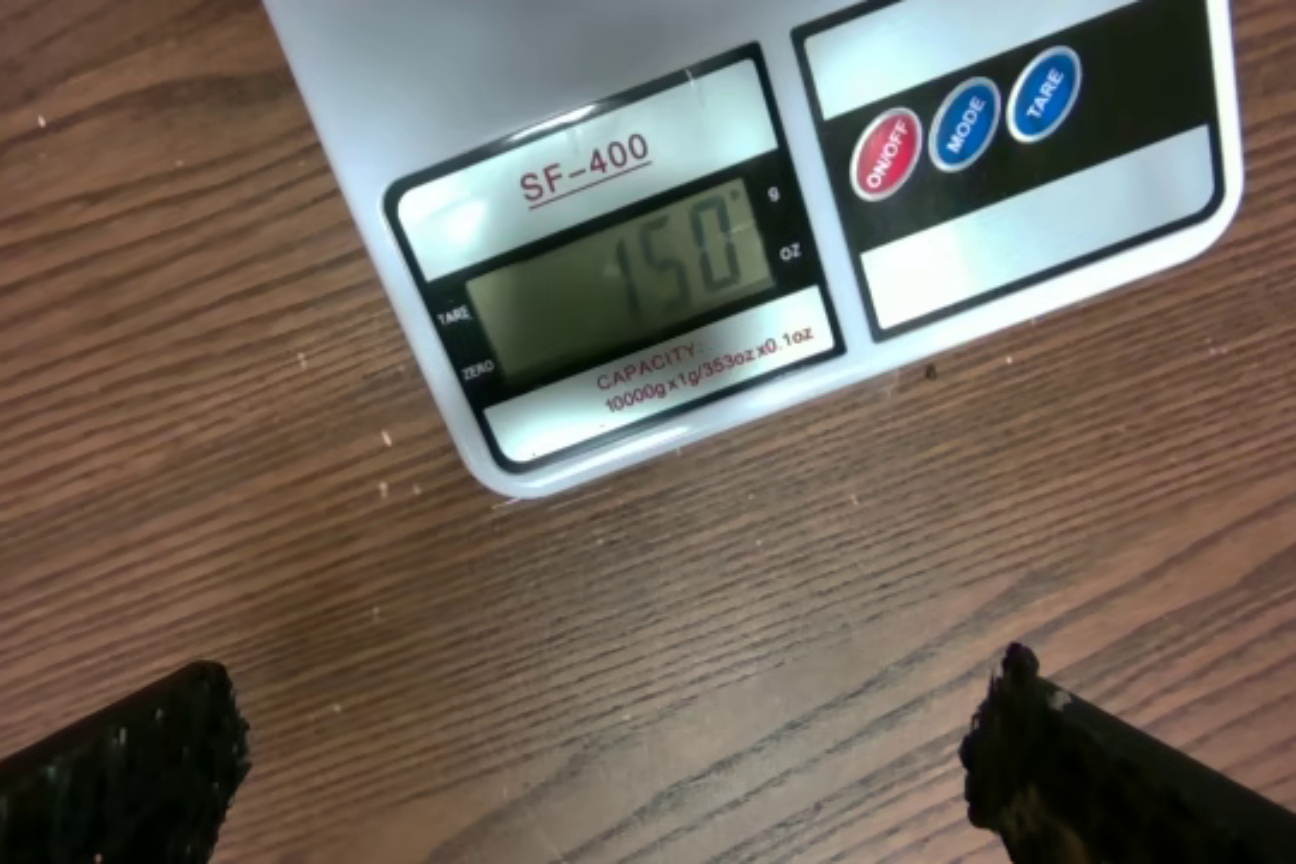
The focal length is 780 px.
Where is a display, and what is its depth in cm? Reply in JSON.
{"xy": [598, 296], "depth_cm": 13.9}
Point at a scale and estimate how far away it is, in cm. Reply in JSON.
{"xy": [709, 202], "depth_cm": 13.5}
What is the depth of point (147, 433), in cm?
15.8
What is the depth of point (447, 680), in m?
0.170
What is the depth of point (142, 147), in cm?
14.8
